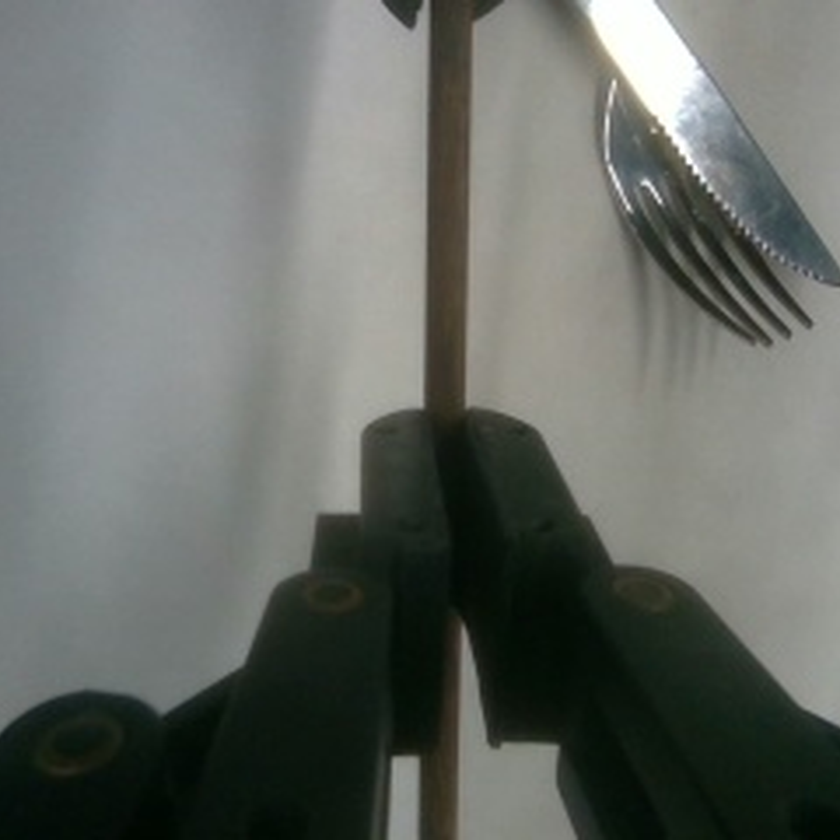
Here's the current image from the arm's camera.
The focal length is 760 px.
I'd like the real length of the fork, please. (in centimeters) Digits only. 6.0
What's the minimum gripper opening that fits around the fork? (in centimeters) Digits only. 1.7
